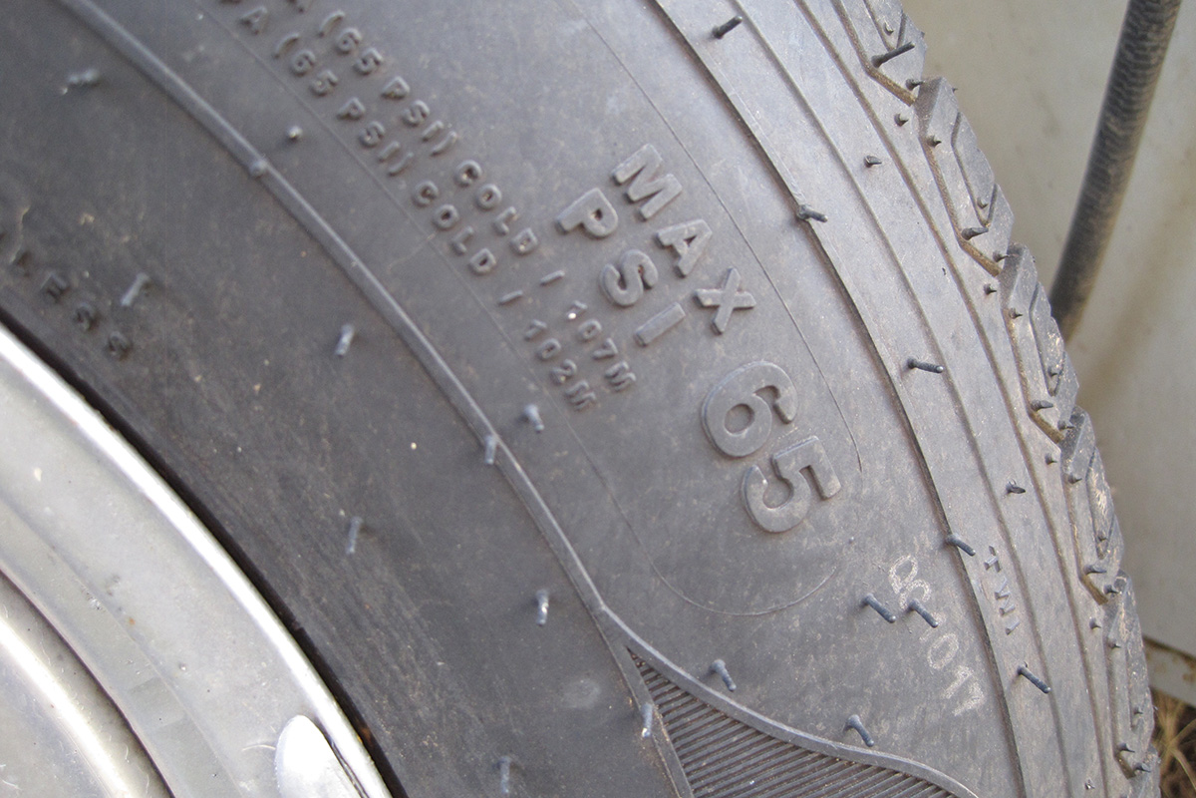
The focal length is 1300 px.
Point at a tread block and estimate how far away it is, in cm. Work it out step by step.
Location: (963, 176)
Opposite edges: (927, 83), (999, 271)
Apparent span = sqrt((999 - 927)**2 + (271 - 83)**2) = 201 px
Real span ~ 3.5 cm
Depth = focal length * real span / apparent span = 1300 * 3.5 / 201 = 22.6 cm
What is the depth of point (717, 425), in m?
0.199
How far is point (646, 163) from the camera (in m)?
0.196
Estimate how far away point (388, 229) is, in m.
0.189
